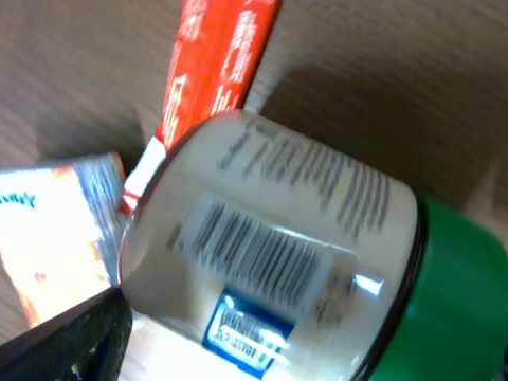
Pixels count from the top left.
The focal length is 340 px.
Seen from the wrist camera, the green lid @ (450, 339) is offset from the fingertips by 3.1 cm right.
